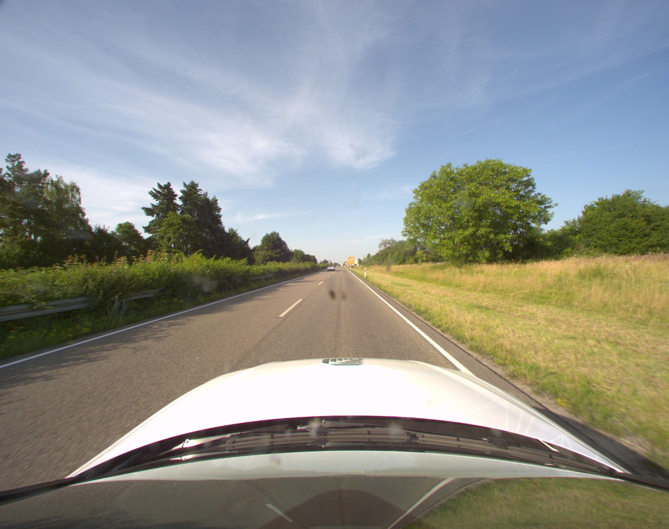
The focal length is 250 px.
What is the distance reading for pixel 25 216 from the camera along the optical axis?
66.9 feet

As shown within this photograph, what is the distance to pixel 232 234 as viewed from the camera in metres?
66.1

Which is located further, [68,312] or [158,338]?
[68,312]

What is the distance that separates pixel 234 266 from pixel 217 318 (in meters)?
8.53

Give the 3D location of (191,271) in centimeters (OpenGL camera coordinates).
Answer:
(-684, -37, -1160)

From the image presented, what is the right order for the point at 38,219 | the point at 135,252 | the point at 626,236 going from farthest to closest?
the point at 135,252 > the point at 626,236 > the point at 38,219

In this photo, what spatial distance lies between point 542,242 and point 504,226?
3359 mm

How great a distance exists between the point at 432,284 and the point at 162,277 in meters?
15.6

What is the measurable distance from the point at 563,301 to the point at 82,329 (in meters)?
13.6

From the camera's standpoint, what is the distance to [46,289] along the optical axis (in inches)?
229

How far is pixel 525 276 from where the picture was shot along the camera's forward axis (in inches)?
525

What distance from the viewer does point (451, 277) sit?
17461mm

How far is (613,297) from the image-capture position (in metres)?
7.09

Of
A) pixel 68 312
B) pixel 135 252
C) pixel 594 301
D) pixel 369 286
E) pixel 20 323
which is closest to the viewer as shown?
pixel 20 323

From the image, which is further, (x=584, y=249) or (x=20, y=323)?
(x=584, y=249)

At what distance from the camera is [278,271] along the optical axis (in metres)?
25.9

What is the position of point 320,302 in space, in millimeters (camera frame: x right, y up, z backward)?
(-785, -1614, -10359)

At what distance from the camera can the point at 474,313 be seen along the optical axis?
711 centimetres

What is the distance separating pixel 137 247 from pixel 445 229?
3626cm

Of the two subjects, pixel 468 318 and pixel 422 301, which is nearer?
pixel 468 318

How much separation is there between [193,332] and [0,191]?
88.9 ft

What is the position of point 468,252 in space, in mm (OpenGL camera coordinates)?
(11992, 958, -23284)

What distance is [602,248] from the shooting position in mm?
25500
